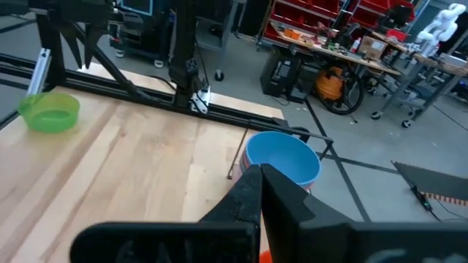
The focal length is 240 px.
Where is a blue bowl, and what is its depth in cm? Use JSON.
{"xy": [273, 148], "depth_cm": 51.8}
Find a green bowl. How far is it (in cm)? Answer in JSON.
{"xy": [47, 109], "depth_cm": 58.1}
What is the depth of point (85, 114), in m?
0.626
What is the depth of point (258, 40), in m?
4.625
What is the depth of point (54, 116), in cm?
58.2
